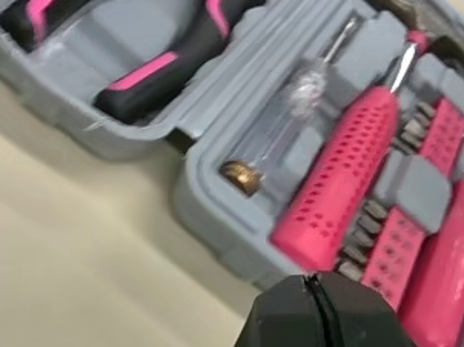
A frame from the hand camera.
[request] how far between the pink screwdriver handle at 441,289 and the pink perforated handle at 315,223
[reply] 2.1 inches
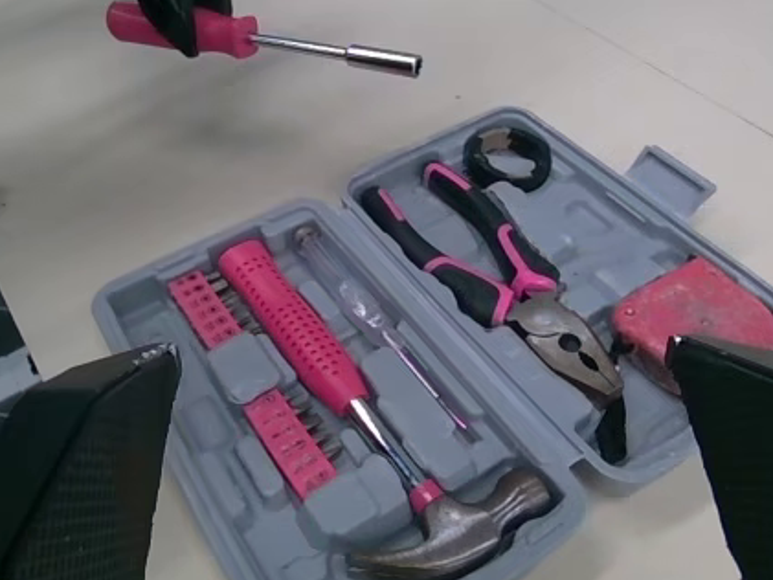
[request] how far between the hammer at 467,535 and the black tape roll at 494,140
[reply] 8.9 inches
